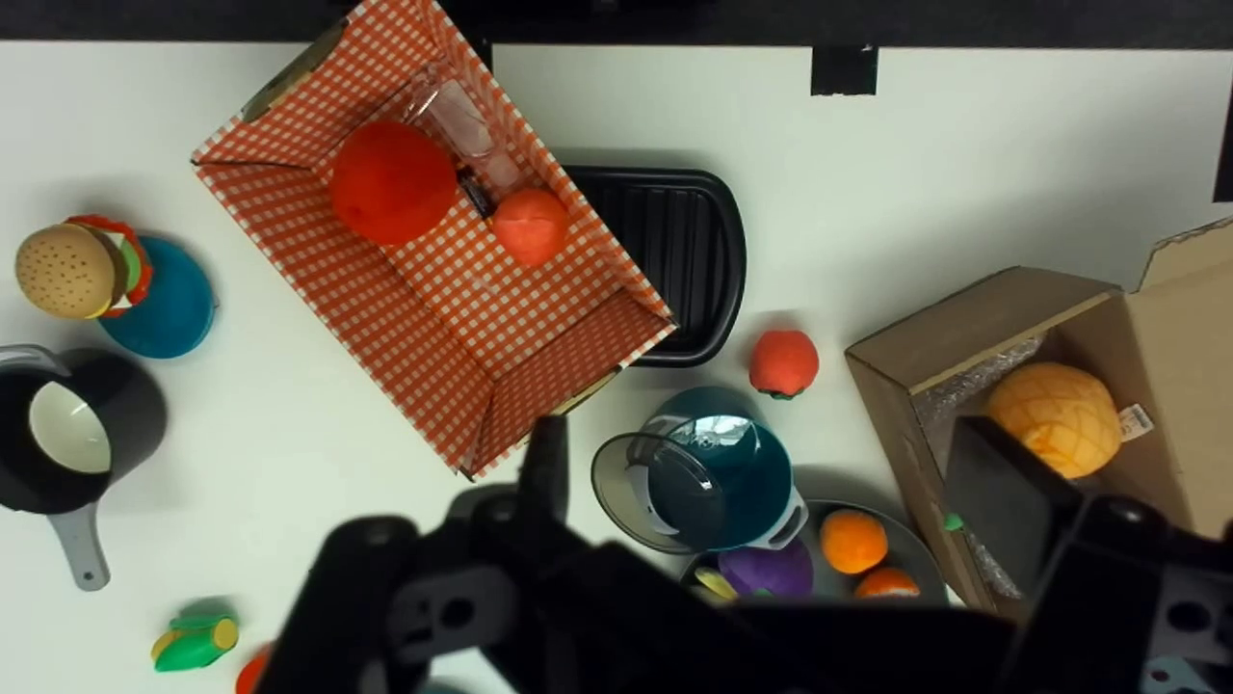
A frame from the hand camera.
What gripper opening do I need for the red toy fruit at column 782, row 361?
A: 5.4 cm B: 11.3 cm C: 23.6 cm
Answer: A
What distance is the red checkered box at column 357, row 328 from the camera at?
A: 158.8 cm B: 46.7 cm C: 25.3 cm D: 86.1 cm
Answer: B
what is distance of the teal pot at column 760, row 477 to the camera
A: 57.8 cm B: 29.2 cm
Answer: A
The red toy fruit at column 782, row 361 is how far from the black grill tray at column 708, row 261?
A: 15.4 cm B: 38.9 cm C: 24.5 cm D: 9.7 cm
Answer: D
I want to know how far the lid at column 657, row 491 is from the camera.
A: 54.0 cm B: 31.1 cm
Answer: A
